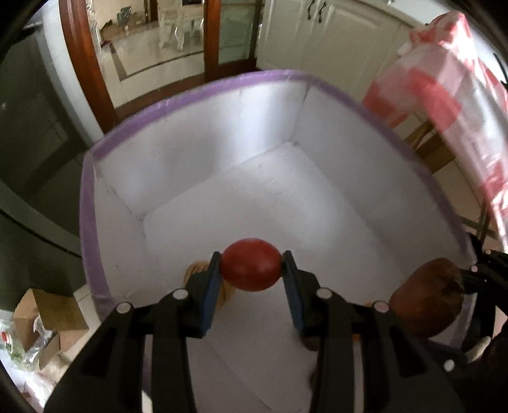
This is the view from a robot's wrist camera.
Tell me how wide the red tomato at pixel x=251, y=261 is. 3.5 centimetres.
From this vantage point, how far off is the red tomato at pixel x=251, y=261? 10.3 centimetres.
